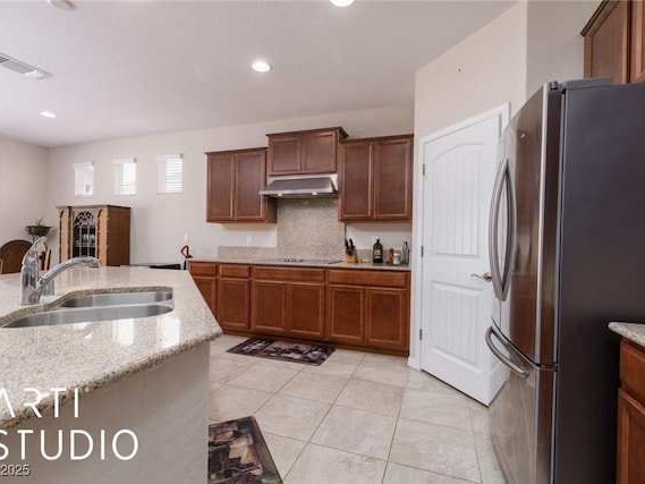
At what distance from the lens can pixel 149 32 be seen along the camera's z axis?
2.43 metres

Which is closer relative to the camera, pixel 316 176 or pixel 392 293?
pixel 392 293

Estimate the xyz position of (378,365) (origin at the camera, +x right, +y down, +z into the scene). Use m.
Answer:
(0.51, 1.13, 2.89)

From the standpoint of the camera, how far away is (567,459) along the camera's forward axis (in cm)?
113

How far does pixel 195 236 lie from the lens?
4.65m

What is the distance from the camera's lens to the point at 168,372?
0.85m

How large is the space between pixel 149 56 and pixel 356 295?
2831 millimetres

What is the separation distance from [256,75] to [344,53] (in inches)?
35.4

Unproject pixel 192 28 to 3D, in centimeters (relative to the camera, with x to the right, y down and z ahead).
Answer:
(-97, -159, 238)

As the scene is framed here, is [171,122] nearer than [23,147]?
Yes

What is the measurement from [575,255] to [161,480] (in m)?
1.48

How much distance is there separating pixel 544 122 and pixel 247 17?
6.83 feet

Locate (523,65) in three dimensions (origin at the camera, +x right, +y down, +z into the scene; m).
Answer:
(1.26, -1.11, 1.97)

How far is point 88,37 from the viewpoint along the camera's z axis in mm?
2504

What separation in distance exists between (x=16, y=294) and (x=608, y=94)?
254 cm

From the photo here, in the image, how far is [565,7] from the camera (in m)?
1.91

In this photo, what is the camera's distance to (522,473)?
1.28 metres

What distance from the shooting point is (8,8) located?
2184 mm

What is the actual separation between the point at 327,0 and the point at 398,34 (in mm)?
638

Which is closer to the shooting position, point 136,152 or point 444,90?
point 444,90

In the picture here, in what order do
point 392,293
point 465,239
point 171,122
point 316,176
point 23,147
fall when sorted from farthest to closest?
point 23,147 → point 171,122 → point 316,176 → point 392,293 → point 465,239

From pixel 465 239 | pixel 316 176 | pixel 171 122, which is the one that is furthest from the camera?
pixel 171 122

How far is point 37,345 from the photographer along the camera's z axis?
0.78m
